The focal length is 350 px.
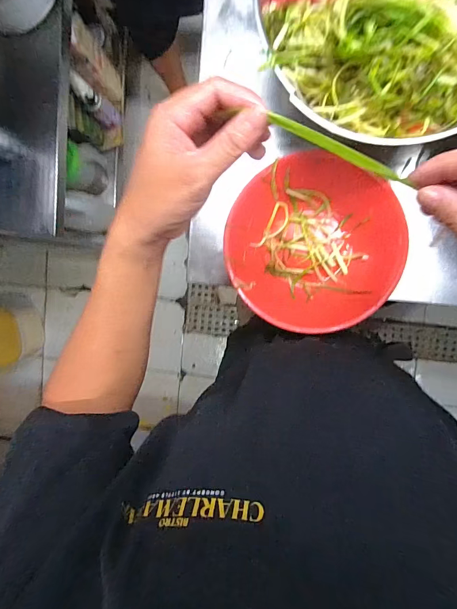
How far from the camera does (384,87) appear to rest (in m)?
0.327

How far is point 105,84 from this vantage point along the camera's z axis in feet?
3.685

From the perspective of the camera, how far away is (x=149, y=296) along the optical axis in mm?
323

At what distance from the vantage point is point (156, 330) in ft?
4.827

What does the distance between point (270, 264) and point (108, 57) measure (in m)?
1.089

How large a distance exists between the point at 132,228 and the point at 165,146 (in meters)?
0.064

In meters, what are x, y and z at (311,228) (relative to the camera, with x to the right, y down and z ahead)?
(0.117, -0.106, 0.496)

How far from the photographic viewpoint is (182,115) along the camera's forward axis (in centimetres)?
24.2

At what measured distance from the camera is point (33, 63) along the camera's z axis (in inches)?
33.63

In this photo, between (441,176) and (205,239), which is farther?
(205,239)

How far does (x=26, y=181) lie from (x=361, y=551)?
1040 millimetres

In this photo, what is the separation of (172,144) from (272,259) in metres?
0.281

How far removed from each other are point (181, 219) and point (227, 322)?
3.939 ft

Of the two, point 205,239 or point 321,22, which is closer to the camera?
point 321,22

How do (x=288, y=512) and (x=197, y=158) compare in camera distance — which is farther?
(x=288, y=512)

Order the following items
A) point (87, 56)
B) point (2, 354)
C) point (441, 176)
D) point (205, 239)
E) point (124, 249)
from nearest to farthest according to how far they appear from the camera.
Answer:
point (441, 176)
point (124, 249)
point (205, 239)
point (87, 56)
point (2, 354)

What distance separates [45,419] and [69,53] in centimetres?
102.5

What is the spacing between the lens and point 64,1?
90.3 cm

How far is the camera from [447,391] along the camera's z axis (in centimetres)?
144.9

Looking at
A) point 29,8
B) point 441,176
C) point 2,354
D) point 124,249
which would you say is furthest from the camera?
point 2,354

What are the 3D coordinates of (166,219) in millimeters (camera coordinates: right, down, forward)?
(-46, -63, 263)

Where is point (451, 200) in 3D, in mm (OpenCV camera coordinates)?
(146, -68, 232)

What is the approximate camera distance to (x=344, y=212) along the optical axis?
0.482m
